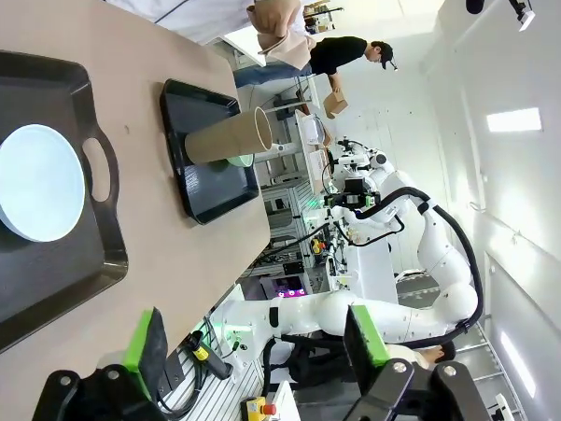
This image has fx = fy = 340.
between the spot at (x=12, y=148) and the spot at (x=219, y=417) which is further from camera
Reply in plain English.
The spot at (x=219, y=417), I'd say.
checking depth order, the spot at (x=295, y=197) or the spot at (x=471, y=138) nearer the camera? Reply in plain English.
The spot at (x=295, y=197) is the nearer one.
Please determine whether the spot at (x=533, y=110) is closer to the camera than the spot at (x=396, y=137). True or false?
true
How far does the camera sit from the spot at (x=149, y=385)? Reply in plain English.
That's 0.1 m.
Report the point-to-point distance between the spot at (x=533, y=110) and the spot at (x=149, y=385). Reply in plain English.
3.4 m
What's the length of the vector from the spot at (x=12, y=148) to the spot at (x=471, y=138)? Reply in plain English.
Somewhere around 4.5 m.
